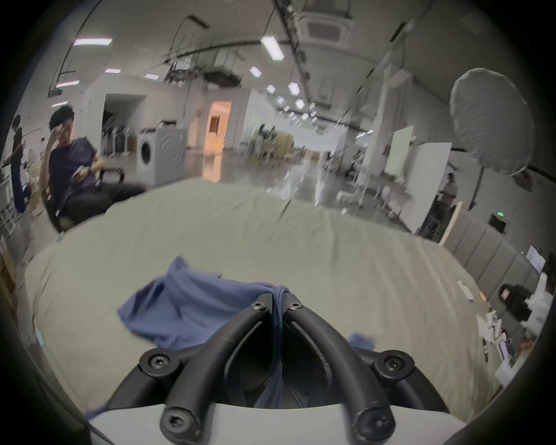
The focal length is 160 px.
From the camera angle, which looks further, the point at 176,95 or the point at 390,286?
the point at 176,95

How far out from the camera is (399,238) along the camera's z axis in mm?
802

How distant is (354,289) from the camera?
39.7 cm

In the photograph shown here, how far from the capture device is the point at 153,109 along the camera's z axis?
13.234 ft

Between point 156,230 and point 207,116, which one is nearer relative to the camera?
point 156,230

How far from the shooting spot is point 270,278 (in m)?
0.39

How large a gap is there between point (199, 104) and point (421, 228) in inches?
338.25

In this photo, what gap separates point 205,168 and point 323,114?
18.661ft

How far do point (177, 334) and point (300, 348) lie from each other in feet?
0.79

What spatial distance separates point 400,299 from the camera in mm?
374

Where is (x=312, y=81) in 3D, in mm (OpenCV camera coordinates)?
(1539, -6281, 5439)

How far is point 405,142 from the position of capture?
9.096ft

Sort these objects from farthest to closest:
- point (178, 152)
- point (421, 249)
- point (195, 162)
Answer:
point (195, 162) > point (178, 152) > point (421, 249)

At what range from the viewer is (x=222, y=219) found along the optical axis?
597 millimetres

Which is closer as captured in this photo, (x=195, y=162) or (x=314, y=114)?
(x=195, y=162)

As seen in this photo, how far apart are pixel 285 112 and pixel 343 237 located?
735.0cm

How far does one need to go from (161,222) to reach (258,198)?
0.50m

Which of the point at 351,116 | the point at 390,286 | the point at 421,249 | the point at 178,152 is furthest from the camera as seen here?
the point at 351,116

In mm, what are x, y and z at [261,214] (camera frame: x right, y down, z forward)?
(-73, -38, 696)

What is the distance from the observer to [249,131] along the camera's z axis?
628.5 cm

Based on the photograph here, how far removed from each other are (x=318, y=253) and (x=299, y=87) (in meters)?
7.87

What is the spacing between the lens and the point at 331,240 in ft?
2.04

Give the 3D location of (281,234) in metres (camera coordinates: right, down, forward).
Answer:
(0.013, 0.040, 0.583)
